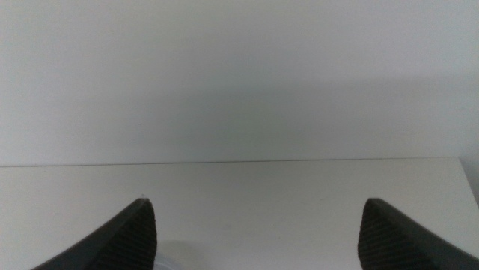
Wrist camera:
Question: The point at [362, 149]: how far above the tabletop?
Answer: Roughly 3.1 cm.

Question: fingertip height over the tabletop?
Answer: Roughly 40.0 cm.

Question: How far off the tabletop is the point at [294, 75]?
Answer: Roughly 19.2 cm.

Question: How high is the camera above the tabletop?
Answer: Roughly 50.6 cm.

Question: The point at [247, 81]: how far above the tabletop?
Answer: Roughly 18.4 cm.

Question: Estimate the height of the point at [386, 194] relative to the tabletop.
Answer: Roughly 0.0 cm.

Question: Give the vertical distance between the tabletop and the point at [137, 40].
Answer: Roughly 26.5 cm.

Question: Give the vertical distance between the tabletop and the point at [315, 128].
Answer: Roughly 8.2 cm.

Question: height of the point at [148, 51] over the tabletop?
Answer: Roughly 24.5 cm.

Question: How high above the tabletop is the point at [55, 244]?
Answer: Roughly 0.0 cm.

